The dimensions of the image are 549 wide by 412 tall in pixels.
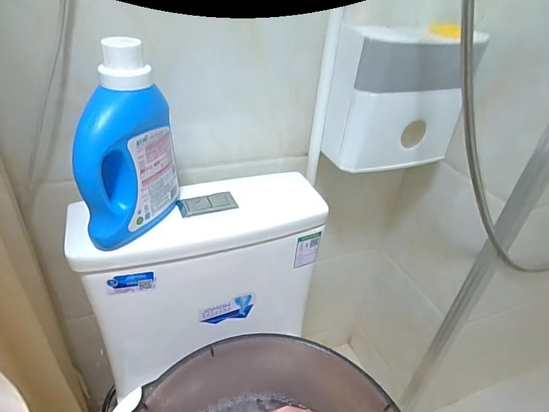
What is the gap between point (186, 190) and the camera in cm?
59.0

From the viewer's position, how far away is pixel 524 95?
2.040 feet

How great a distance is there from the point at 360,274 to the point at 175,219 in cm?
69.2

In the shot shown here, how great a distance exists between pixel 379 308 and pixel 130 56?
898 mm

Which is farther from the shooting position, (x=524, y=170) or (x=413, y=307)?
(x=413, y=307)

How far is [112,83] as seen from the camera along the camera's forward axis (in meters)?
0.415

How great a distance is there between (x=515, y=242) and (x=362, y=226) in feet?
1.281

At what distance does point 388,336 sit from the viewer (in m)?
1.024

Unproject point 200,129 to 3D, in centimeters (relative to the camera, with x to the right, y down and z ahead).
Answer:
(-12.2, -12.6, 62.2)

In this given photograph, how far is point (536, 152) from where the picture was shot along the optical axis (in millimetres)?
615

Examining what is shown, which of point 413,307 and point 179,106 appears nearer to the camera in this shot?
point 179,106

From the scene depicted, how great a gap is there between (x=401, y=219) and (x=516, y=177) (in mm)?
323

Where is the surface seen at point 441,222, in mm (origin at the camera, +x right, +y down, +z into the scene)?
(362, 36, 821)

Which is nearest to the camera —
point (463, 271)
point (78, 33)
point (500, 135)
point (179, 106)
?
point (78, 33)

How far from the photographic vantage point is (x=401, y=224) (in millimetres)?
945

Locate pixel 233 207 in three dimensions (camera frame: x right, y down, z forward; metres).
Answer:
(-0.060, 0.002, 0.560)

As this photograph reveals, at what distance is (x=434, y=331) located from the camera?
0.878 m

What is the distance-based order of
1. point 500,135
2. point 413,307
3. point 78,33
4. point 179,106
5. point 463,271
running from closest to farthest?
point 78,33 < point 179,106 < point 500,135 < point 463,271 < point 413,307

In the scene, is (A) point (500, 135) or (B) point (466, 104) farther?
(A) point (500, 135)

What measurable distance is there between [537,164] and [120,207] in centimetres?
63.9

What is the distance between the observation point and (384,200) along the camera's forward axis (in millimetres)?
967

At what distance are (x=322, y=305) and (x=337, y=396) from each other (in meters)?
0.601

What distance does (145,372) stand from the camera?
0.675 meters
